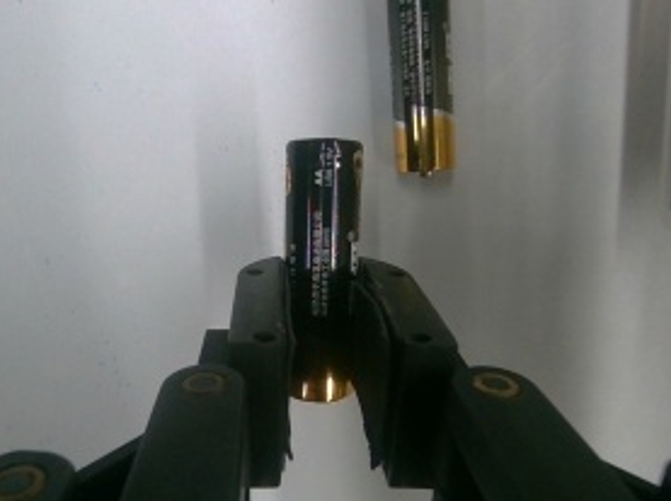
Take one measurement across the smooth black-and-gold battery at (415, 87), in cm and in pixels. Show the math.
Real size ~ 1.3 cm
Endpoints: (394, 89), (452, 86)
Apparent size = sqrt((452 - 394)**2 + (89 - 86)**2) = 58 px
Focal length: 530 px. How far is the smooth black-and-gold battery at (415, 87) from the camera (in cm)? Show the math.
Depth = focal length * real size / apparent size = 530 * 1.3 / 58 = 11.9 cm
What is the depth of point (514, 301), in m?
0.148
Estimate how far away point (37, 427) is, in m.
0.145
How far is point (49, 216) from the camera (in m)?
0.133
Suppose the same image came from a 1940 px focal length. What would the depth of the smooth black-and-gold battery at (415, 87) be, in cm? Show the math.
Depth = focal length * real size / apparent size = 1940 * 1.3 / 58 = 43.5 cm
